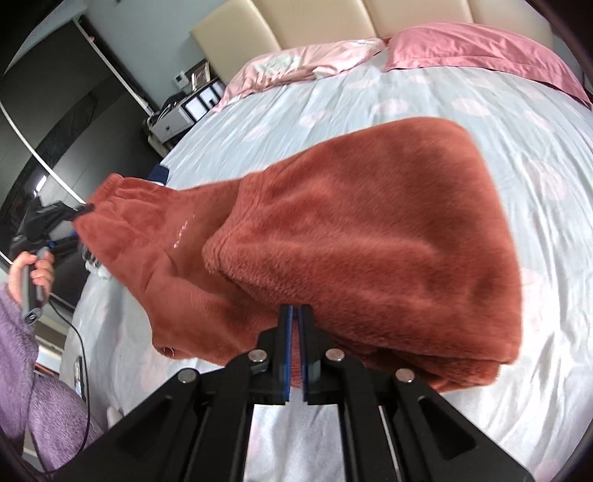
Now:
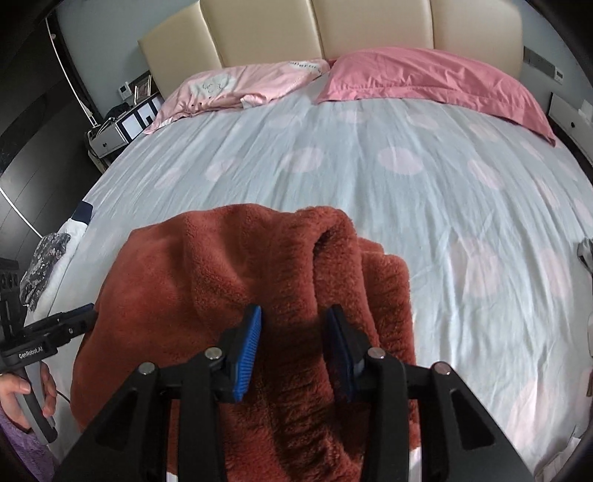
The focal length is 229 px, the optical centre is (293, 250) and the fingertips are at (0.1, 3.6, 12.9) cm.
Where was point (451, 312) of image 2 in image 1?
[537, 208]
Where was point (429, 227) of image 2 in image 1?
[505, 150]
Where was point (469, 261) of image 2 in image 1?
[541, 175]
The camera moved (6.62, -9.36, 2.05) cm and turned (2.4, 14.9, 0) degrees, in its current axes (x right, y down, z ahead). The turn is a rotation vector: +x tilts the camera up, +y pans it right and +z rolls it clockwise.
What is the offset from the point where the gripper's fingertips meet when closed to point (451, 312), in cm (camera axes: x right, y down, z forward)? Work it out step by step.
Same point in image 1: (537, 208)
Lens distortion: too large to triangulate
Depth: about 16.7 cm
Right of the camera: about 14.4 cm
Down from the camera: about 5.6 cm
From the fingertips = (right, down, depth) - fingertips = (14.4, 5.6, 16.7) - (0.1, 3.6, 12.9) = (14.3, 2.0, 3.8) cm
Would closing now pinch that exact spot? no
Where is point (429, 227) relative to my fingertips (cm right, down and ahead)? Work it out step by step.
Same point in image 1: (505, 150)
Lens distortion: too large to triangulate
Depth: about 22.0 cm
Right of the camera: about 15.0 cm
Down from the camera: about -2.6 cm
From the fingertips = (right, down, depth) - fingertips = (15.0, -2.6, 22.0) - (0.1, 3.6, 12.9) = (14.9, -6.2, 9.1) cm
Would closing now pinch that exact spot? no
